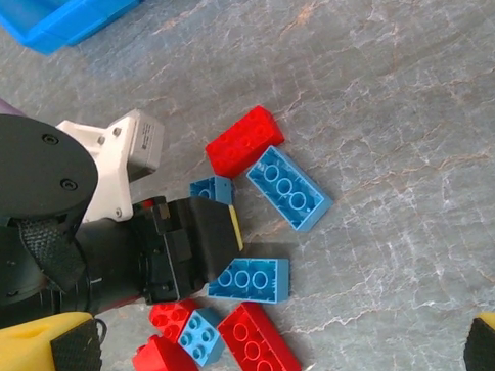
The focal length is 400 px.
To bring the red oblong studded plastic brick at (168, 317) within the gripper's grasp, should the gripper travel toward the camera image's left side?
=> Yes.
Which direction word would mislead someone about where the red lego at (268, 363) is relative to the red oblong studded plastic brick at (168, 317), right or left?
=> Left.
